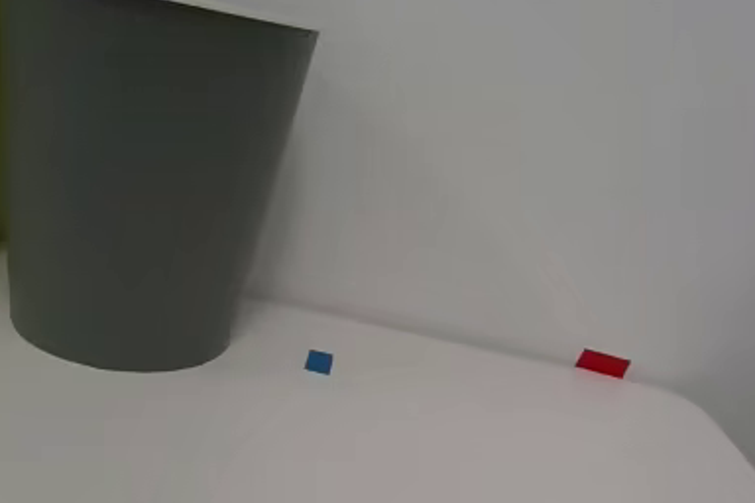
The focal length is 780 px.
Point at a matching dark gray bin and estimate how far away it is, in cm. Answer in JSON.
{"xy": [138, 175], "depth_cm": 44.0}
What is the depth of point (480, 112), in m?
0.61
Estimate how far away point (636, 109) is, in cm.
59.6
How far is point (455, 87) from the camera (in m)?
0.60
